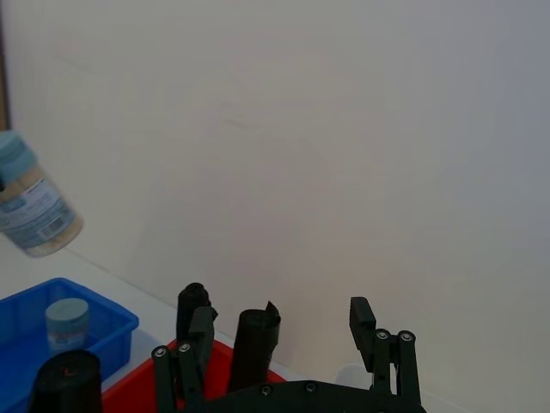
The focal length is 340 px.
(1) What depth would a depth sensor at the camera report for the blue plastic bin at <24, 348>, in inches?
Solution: From where the picture was taken, the blue plastic bin at <24, 348> is about 18.9 inches away.
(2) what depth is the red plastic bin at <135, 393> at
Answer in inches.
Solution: The red plastic bin at <135, 393> sits 15.6 inches from the camera.
